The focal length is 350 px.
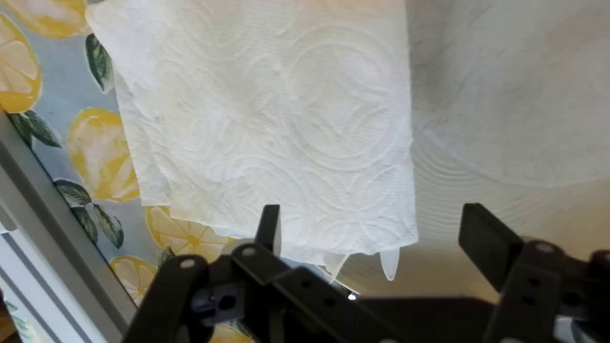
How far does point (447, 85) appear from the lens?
16.7 cm

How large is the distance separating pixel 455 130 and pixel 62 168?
0.287 metres

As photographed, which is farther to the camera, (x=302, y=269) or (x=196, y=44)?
(x=196, y=44)

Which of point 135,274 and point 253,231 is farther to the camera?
point 135,274

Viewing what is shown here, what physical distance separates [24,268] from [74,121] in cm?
13.1

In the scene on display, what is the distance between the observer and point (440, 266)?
20.8 cm

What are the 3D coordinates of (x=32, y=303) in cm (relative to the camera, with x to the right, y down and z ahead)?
(-23.8, 11.3, 30.3)

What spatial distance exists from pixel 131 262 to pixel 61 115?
135mm

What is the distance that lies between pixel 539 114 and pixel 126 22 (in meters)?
0.215

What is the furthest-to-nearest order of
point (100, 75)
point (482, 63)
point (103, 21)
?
point (100, 75), point (103, 21), point (482, 63)

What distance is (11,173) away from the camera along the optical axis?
10.27 inches

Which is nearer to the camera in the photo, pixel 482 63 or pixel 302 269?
pixel 302 269

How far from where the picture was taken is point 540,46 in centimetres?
14.9

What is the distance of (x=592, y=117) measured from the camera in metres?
0.155

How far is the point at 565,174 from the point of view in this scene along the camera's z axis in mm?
169

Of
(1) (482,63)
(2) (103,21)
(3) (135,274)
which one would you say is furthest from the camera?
(3) (135,274)

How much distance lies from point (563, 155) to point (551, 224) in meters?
0.038

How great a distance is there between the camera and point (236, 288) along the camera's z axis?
0.371 ft

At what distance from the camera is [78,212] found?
296 millimetres

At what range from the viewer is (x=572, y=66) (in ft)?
0.488

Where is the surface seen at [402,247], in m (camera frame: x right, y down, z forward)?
(0.058, 0.045, 0.213)

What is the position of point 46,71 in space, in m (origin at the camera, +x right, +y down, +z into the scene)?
(-0.176, -0.069, 0.237)

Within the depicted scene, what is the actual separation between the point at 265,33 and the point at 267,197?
85 millimetres
